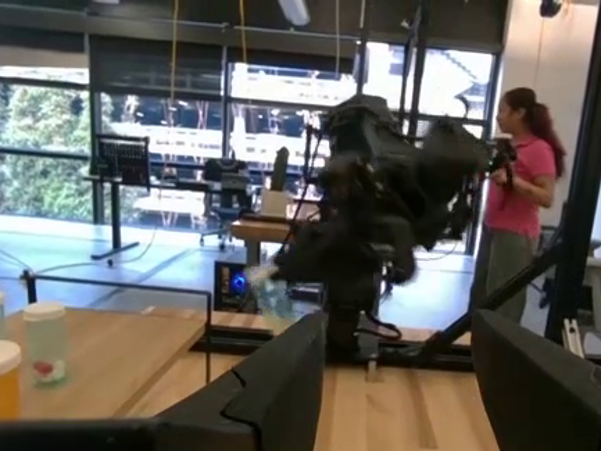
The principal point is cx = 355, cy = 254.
The bottle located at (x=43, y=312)'s position minus the fingertip position, in camera axes x right, y down, z forward, units of m: what is it?
Answer:
[-0.242, 0.025, 0.220]
